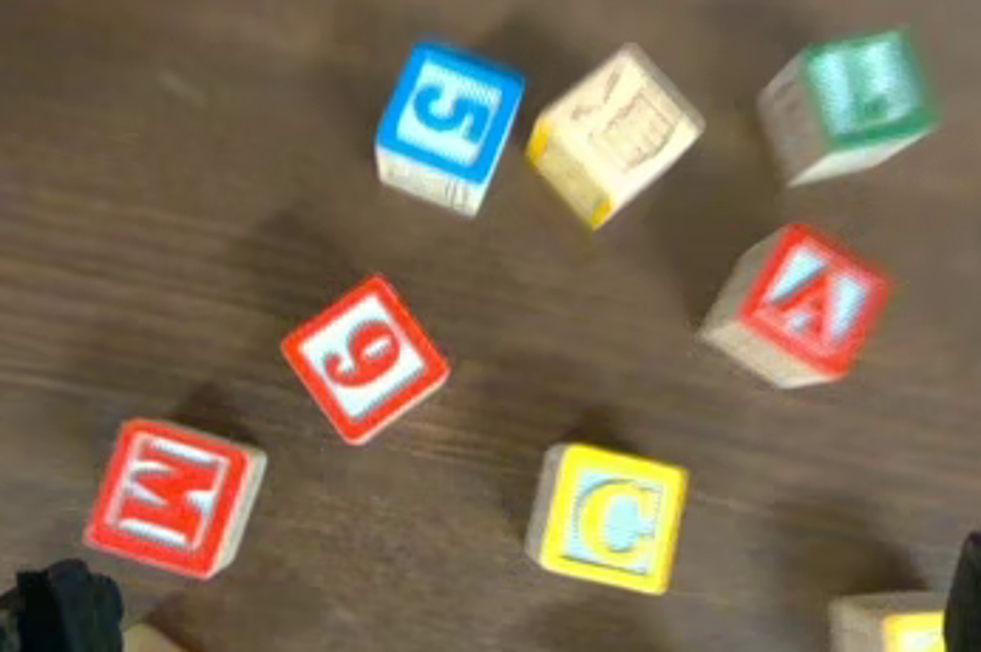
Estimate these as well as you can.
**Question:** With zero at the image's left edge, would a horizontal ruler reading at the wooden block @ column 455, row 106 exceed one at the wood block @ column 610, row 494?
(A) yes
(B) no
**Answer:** (B) no

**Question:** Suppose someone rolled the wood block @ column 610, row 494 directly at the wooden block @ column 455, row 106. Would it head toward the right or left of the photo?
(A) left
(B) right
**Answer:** (A) left

